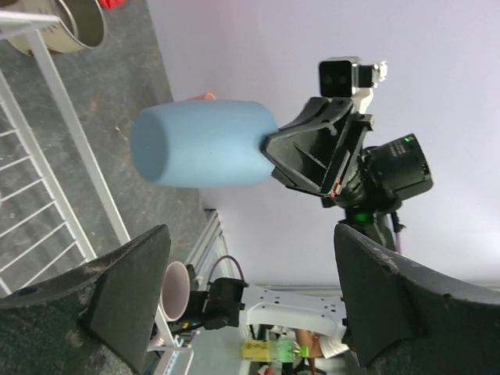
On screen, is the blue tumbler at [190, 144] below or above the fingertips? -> above
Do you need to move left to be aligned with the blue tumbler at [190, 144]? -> yes
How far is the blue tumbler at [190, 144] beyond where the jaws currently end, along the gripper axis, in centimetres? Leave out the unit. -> 7
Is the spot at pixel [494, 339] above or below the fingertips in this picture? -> below
